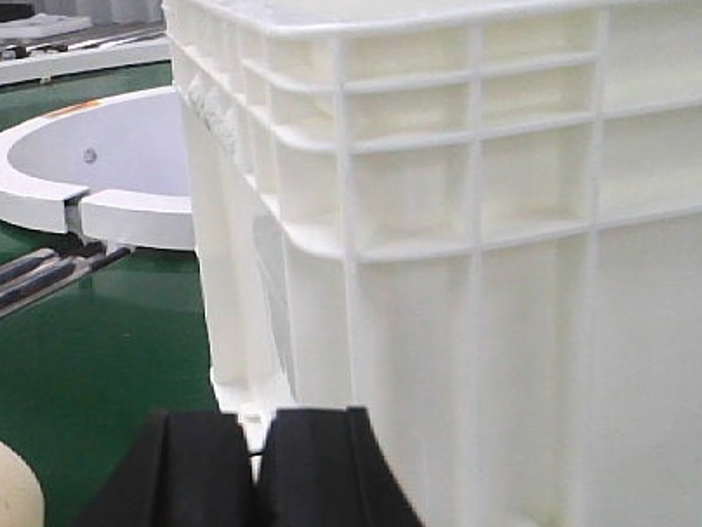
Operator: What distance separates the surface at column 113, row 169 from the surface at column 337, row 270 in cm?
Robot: 96.0 centimeters
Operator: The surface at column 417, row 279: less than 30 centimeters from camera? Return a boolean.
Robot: true
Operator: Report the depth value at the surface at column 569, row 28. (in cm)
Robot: 19.1 centimeters
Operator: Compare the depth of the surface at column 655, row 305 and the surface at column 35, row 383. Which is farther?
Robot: the surface at column 35, row 383
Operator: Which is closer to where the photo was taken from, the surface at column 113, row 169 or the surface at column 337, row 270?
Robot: the surface at column 337, row 270
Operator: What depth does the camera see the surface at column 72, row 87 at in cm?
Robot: 147.8 centimeters
